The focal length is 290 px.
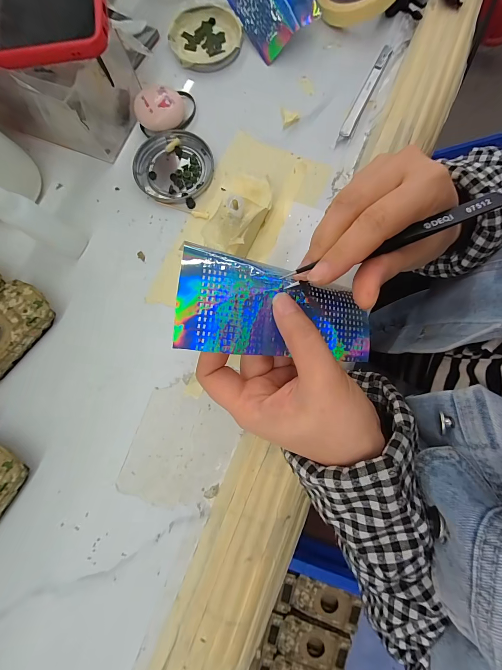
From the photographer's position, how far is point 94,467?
274 mm

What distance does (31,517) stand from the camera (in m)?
0.27

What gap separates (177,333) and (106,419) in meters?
0.16

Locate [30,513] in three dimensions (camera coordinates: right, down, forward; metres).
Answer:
(-0.179, 0.146, 0.274)

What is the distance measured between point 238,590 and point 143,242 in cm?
31.4

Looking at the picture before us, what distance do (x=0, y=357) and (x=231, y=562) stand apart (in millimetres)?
256

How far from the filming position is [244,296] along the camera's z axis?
175mm

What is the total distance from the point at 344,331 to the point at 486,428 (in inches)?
3.88

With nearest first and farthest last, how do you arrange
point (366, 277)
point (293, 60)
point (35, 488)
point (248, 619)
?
point (366, 277), point (248, 619), point (35, 488), point (293, 60)

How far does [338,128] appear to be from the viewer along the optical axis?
29.1 cm

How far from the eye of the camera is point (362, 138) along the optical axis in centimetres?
29.1

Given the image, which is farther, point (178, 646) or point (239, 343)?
point (178, 646)

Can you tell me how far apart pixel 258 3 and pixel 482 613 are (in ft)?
1.73

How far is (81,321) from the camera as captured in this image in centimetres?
29.0

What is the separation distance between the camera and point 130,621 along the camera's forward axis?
10.04 inches

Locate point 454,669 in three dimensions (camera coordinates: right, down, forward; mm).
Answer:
(129, 207, 179)

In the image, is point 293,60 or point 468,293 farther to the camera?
point 293,60

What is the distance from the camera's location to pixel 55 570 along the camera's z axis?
0.27 metres

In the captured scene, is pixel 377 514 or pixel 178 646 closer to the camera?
pixel 377 514

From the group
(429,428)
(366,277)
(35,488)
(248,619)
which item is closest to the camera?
(366,277)

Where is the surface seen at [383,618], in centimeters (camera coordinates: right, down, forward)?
(10.0, 20.6, 21.5)

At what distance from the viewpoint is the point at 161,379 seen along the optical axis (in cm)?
27.9

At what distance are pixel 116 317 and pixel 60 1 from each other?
14.36 inches
